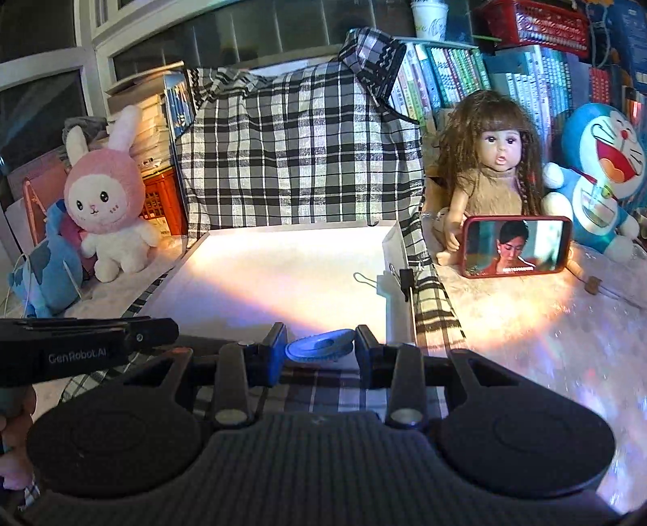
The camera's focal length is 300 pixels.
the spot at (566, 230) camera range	29.5 centimetres
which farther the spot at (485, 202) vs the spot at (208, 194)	The spot at (208, 194)
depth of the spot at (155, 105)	45.4 centimetres
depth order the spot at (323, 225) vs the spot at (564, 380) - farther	The spot at (323, 225)
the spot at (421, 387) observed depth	6.7 centimetres
